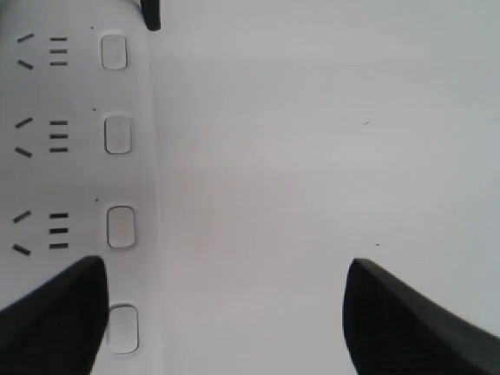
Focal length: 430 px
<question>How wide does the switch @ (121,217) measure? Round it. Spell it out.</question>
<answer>one centimetre</answer>
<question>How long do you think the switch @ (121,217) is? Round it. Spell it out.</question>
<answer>two centimetres</answer>
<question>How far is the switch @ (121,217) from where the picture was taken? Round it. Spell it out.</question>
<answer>nineteen centimetres</answer>
